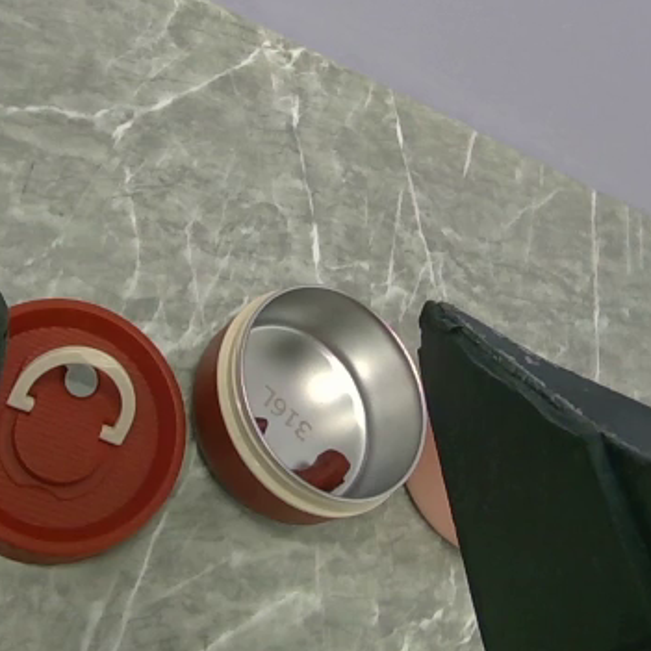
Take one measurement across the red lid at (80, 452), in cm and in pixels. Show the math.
Physical size ≈ 11.4 cm
Endpoints: (55, 564), (113, 313)
Apparent size = √((113 - 55)² + (564 - 313)²) = 258 px
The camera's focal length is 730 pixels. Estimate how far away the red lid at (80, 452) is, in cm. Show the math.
Depth = focal length · physical size / apparent size = 730 · 11.4 / 258 = 32.3 cm
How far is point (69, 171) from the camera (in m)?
0.409
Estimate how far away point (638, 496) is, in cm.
6.7
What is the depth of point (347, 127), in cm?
55.1
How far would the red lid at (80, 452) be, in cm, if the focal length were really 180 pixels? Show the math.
Depth = focal length · physical size / apparent size = 180 · 11.4 / 258 = 8.0 cm
